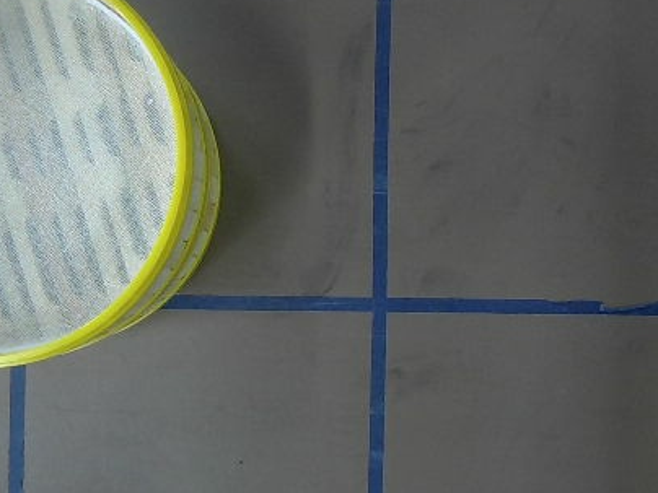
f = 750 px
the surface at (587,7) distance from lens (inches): 20.4
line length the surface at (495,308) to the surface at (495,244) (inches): 1.7
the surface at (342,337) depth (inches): 20.1
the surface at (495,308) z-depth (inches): 20.1
